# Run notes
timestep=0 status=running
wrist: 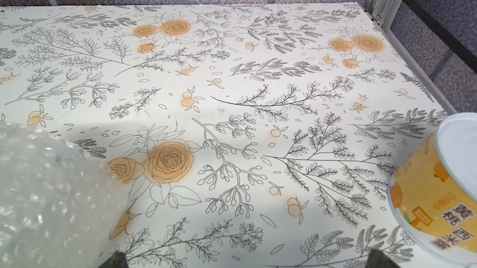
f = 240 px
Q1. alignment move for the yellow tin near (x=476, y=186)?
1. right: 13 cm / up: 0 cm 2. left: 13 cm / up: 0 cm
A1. 1

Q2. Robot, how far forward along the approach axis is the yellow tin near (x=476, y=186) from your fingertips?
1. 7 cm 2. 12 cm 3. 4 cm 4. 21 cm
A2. 3

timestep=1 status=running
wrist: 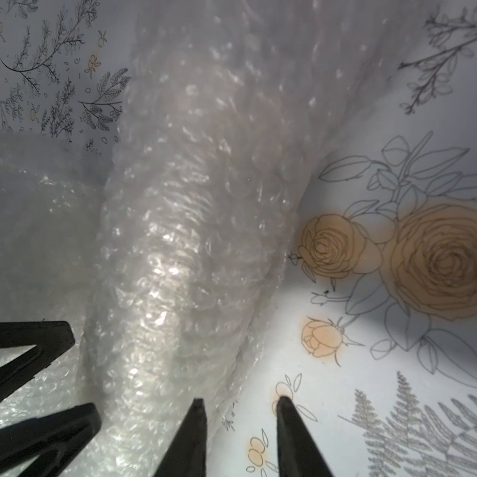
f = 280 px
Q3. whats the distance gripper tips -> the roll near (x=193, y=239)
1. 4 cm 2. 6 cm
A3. 2

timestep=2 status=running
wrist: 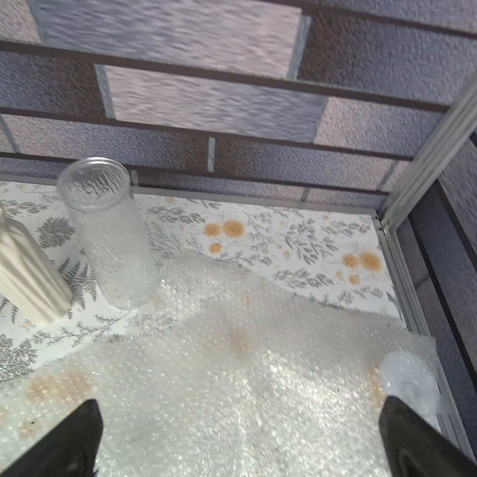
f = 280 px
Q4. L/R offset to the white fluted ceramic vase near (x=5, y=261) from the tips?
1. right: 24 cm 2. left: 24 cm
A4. 2

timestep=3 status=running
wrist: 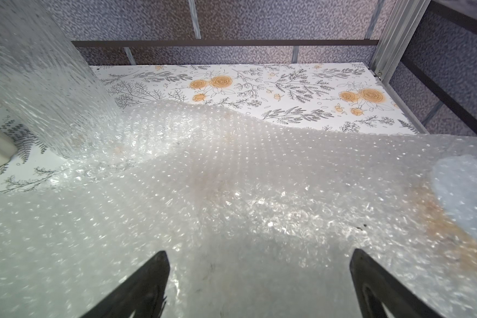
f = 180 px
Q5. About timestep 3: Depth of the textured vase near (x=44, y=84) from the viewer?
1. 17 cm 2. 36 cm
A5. 1

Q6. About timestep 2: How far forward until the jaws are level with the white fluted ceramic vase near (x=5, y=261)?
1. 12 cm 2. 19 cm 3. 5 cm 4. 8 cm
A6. 2

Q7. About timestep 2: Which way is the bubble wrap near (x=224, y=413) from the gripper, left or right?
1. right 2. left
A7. 2

